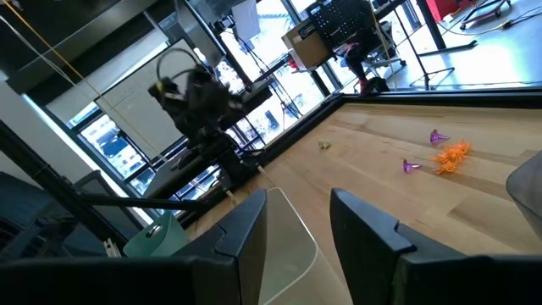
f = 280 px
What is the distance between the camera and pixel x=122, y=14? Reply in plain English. It's roughly 3.3m from the lens.
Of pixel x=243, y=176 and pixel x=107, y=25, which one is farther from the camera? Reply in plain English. Pixel x=107, y=25, by depth.
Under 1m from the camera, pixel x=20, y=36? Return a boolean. false
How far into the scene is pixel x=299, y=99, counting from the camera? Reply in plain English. Roughly 3.5m.
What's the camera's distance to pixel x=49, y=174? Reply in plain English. About 0.6m.
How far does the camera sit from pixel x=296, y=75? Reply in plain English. 3.4m from the camera.
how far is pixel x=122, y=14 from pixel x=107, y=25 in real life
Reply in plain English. Roughly 0.2m.
